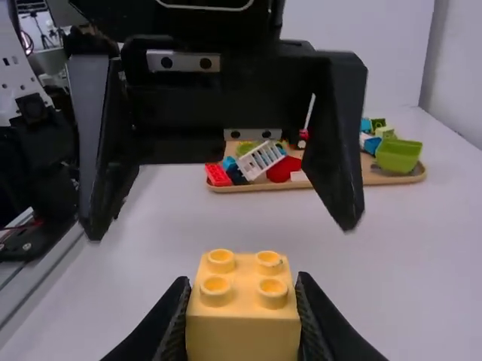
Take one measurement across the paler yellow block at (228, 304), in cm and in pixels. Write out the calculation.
True span ≈ 2.9 cm
Opposite edges: (188, 304), (295, 304)
Span in pixels = 295 - 188 = 107 px
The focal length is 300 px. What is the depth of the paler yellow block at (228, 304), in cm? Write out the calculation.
Depth = focal length * true span / span in pixels = 300 * 2.9 / 107 = 8.1 cm
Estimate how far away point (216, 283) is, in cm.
8.7
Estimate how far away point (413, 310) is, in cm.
28.7
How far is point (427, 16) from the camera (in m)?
0.68
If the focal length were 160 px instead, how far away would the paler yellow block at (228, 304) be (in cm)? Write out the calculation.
Depth = focal length * true span / span in pixels = 160 * 2.9 / 107 = 4.3 cm
